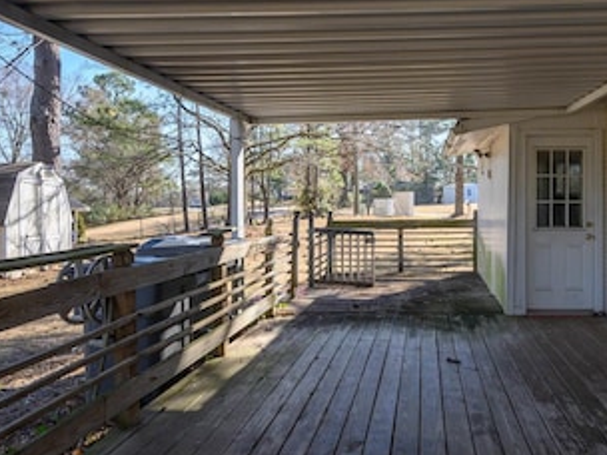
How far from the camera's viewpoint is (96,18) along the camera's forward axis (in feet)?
11.0

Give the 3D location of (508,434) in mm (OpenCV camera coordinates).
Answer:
(1128, 1132, 2975)

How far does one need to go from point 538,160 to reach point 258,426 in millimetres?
4142

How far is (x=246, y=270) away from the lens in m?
5.75

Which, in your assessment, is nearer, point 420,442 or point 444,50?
point 420,442

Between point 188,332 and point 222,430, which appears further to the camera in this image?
point 188,332

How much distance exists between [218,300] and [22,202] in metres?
11.2

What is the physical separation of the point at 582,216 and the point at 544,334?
4.97 ft

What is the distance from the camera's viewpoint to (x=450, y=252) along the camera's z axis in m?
11.2

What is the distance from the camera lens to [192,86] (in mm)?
5154

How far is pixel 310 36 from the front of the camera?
11.5ft

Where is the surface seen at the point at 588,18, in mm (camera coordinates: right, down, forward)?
(1606, -1183, 2875)

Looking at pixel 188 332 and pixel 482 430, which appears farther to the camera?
pixel 188 332

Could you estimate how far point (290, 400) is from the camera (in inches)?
149

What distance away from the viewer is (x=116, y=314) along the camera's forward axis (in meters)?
3.56

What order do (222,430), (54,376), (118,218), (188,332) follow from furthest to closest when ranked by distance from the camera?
(118,218), (188,332), (222,430), (54,376)

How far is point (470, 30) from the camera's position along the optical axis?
323cm

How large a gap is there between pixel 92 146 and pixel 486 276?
16.3m

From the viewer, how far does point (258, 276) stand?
613 cm

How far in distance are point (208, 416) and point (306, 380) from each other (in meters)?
0.80

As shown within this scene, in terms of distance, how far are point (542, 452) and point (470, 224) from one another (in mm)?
8981

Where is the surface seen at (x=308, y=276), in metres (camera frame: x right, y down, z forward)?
(0.15, 0.73, 8.75)

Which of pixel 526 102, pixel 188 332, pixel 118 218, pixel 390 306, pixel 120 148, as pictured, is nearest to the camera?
pixel 188 332
